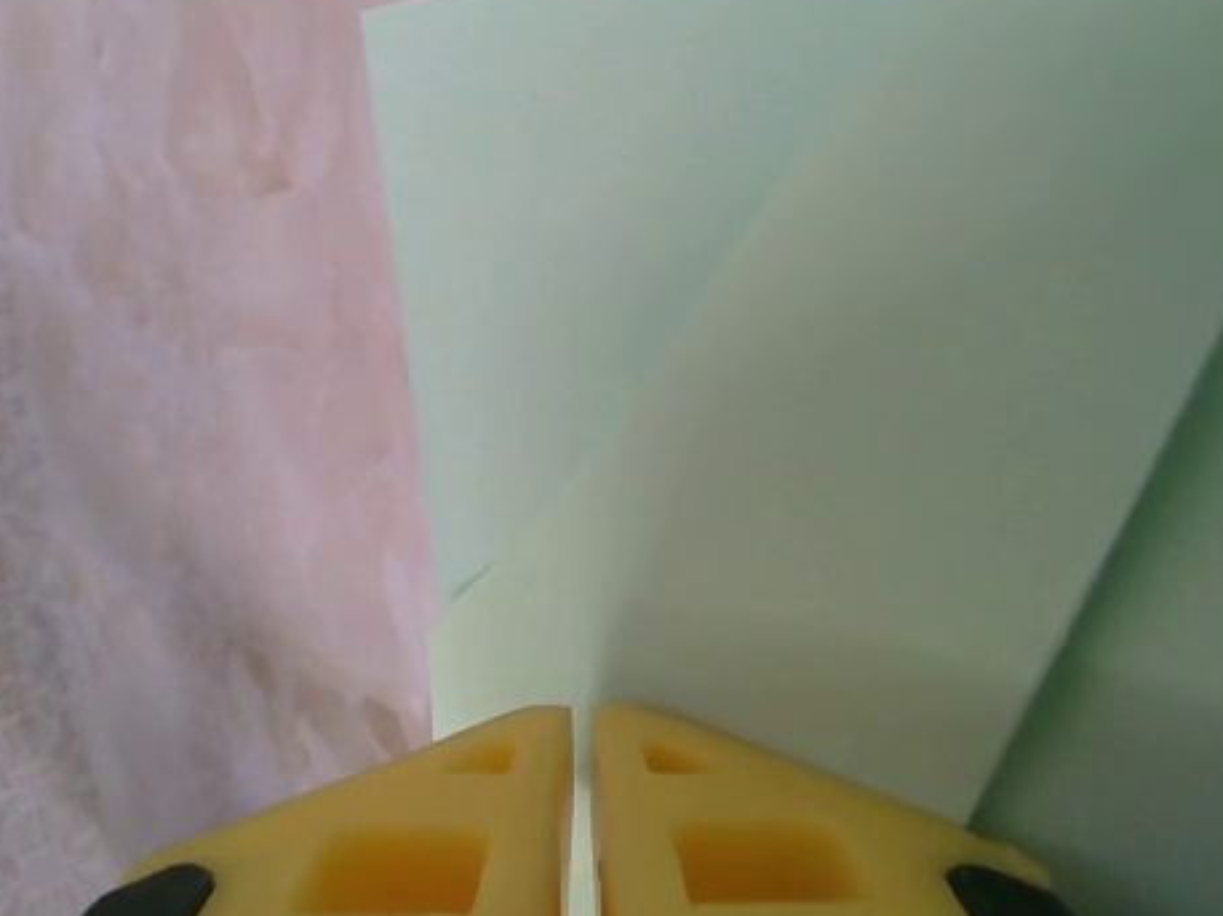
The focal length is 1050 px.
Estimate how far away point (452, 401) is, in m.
0.11
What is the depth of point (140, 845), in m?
0.23
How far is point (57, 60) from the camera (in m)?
0.18
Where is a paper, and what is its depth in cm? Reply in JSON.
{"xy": [831, 540], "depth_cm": 7.5}
